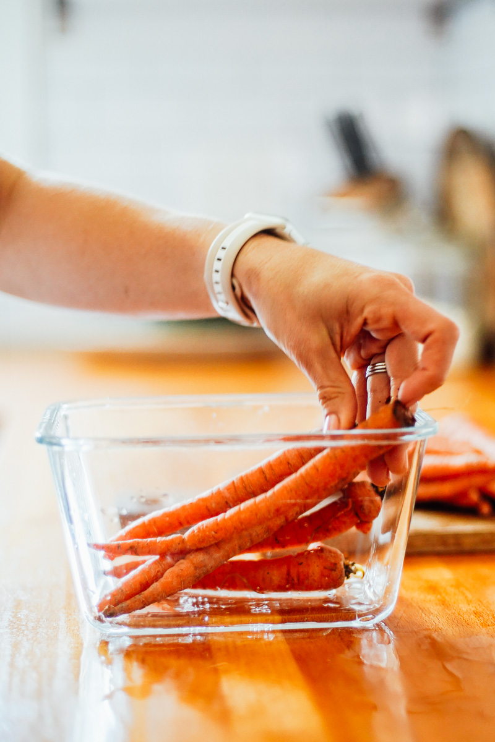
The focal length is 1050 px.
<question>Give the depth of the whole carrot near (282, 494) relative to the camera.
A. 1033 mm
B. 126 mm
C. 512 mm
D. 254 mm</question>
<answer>C. 512 mm</answer>
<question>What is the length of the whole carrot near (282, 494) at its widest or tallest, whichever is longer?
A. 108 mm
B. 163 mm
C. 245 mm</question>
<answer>B. 163 mm</answer>
